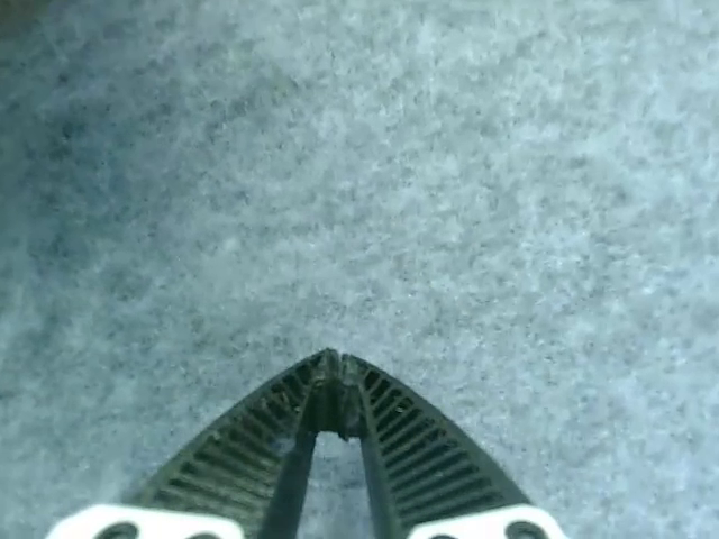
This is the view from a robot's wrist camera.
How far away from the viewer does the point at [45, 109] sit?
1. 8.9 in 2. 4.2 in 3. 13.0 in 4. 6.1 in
4

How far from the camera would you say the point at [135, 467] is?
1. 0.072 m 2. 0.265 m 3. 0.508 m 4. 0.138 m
4

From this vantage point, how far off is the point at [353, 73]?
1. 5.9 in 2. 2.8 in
1

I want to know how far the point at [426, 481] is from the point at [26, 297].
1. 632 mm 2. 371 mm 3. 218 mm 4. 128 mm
4

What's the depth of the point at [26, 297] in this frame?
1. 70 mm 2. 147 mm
2

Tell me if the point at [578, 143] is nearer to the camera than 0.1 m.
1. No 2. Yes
1

